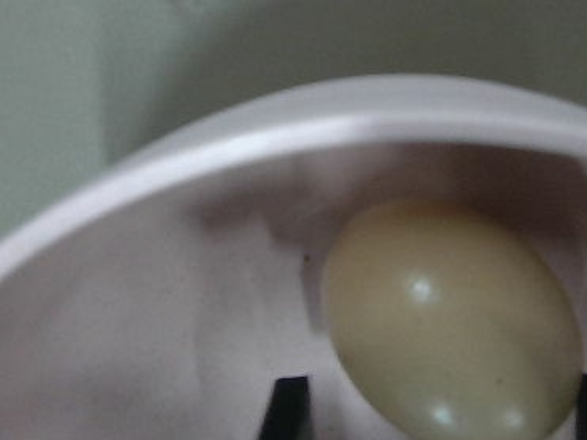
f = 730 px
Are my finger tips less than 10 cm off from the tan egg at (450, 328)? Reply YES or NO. YES
